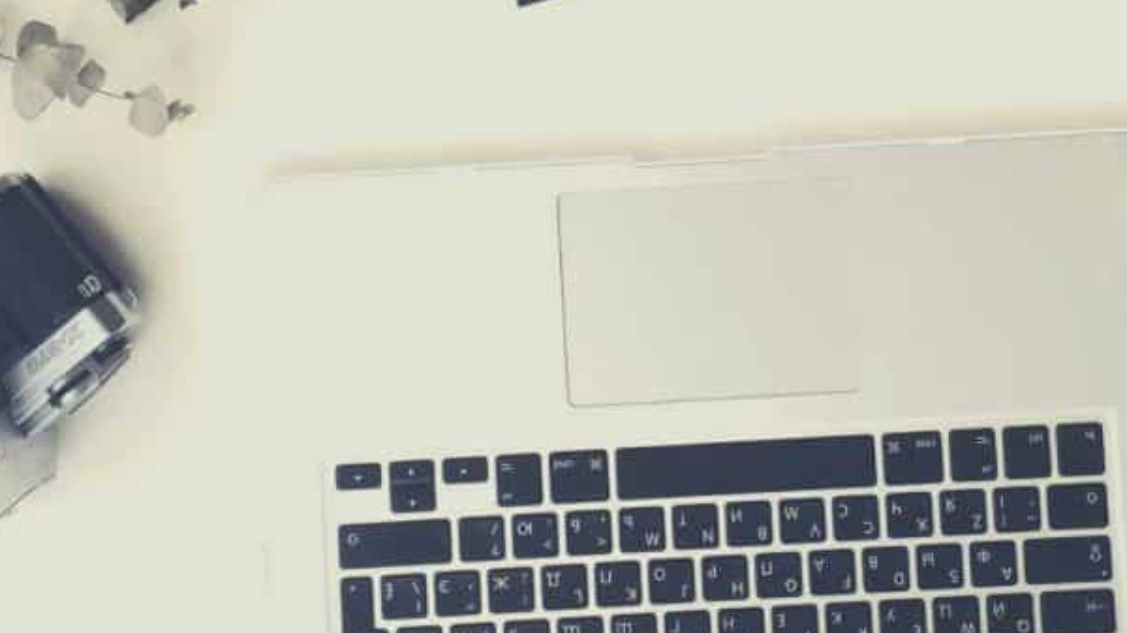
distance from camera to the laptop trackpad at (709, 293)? 71.8 cm
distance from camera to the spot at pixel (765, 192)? 71.9 cm
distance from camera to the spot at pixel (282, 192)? 71.7 cm
